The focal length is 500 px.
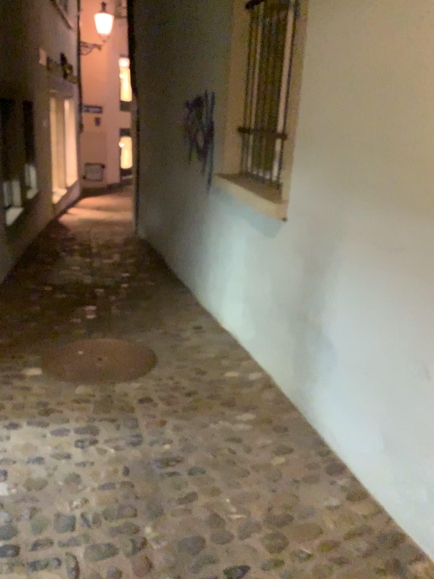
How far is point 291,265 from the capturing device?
2668 millimetres

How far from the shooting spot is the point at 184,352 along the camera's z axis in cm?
328

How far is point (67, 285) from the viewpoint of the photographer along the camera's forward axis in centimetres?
455

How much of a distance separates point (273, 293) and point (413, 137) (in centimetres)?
144

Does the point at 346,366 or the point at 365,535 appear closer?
the point at 365,535

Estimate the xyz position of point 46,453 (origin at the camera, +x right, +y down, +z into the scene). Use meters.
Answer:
(-0.73, 0.70, 2.14)

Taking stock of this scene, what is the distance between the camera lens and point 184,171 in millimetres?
4917

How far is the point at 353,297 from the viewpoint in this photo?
206cm

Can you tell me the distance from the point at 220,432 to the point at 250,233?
1.46m

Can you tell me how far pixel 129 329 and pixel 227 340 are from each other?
0.74 meters

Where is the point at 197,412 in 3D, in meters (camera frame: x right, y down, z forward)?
(-0.10, 0.63, 2.55)

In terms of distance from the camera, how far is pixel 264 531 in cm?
177

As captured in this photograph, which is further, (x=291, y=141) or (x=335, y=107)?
(x=291, y=141)

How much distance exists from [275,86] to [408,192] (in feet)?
6.01

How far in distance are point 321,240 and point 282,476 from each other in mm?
1061

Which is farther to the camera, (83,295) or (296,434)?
(83,295)

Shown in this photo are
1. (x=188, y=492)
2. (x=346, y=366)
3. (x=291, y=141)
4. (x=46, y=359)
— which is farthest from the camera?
(x=46, y=359)

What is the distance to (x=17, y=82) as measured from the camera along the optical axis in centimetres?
469

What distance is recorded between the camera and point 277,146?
2.91 metres

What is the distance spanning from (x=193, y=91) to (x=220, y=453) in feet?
11.4

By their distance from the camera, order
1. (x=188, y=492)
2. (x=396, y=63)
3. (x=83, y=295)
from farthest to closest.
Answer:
(x=83, y=295), (x=188, y=492), (x=396, y=63)

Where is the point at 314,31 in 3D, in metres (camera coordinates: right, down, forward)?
(0.46, -1.20, 2.31)

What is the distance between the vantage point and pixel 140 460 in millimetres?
2146
